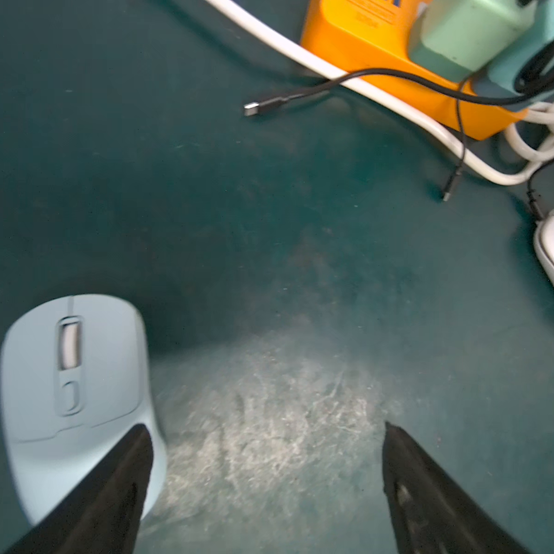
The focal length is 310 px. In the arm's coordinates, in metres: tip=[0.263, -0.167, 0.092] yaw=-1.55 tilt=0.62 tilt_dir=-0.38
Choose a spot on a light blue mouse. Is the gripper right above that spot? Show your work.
Light blue mouse: pixel (75, 384)
Where the gripper would land: (225, 380)
Offset right in the image: about -0.067 m
Offset up in the image: about 0.009 m
Image right, in the arm's axes = (cos(yaw), sin(yaw)) = (cos(-1.55), sin(-1.55)) = (0.021, -1.000)
Image up, in the arm's axes = (-sin(yaw), cos(yaw)) = (1.000, 0.021)
Move = offset right * image right + offset up * image up = -0.067 * (0.021, -1.000) + 0.009 * (1.000, 0.021) = (0.008, 0.067) m
Goal = tip + move = (0.263, -0.167) + (0.008, 0.067) = (0.271, -0.100) m
Length of the move = sqrt(0.008^2 + 0.067^2) = 0.067 m
Lined up (within 0.02 m)? 0.067 >= 0.02, so no
